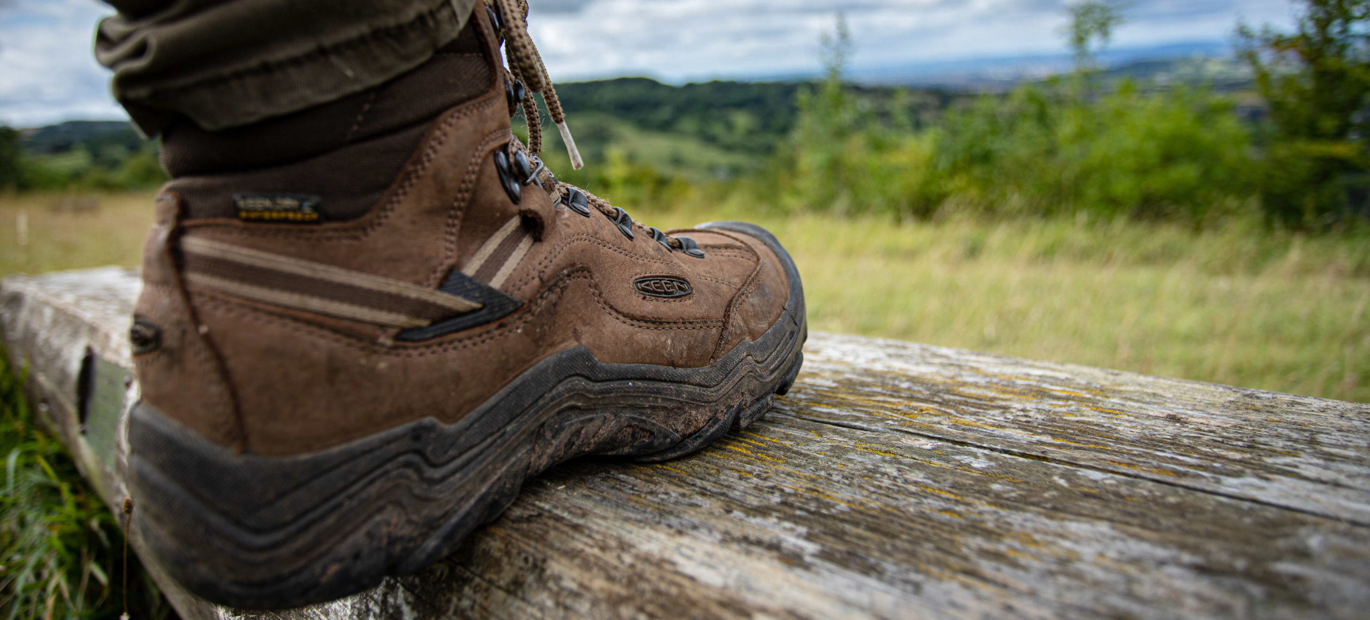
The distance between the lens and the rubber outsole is 0.302 m.
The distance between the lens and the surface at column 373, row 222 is 0.291 m.
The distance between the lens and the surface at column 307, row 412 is 0.276 m.
